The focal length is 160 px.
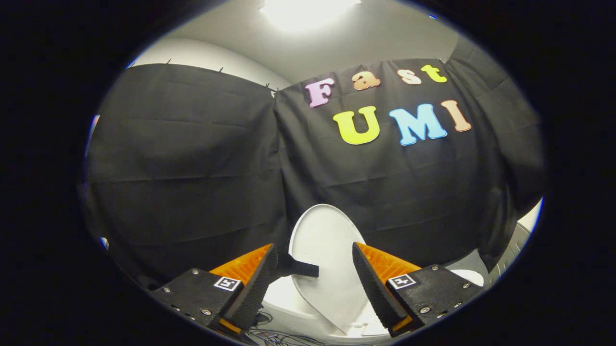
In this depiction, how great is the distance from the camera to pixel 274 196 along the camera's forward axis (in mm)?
1093

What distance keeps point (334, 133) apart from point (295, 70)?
159.4cm

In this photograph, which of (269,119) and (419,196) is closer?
(419,196)

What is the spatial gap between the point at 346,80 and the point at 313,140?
67.1cm

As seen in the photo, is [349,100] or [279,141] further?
[279,141]

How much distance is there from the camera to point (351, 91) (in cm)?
101.7

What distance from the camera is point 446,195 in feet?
2.549

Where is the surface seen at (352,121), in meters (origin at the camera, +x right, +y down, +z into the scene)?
(0.266, -0.469, 1.019)

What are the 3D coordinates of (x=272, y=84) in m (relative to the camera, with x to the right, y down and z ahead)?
(-0.504, -1.302, 1.521)

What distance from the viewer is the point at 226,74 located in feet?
2.908

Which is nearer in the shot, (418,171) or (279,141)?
(418,171)

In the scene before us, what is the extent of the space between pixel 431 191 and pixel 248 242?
124.2 centimetres

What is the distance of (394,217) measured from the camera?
0.916 m

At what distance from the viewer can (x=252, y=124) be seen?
3.475 feet

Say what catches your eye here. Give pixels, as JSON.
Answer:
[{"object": "white toilet lid", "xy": [323, 250]}, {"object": "bright ceiling light", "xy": [303, 9]}]

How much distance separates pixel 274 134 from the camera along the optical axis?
3.978 ft

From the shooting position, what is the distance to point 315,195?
1.116 m

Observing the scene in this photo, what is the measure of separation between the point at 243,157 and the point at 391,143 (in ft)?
3.240
